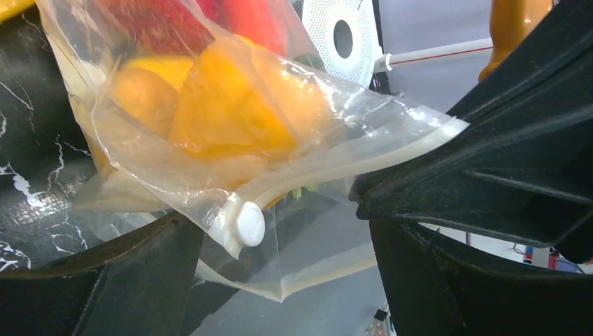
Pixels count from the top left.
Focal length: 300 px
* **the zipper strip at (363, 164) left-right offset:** right by 1 inch
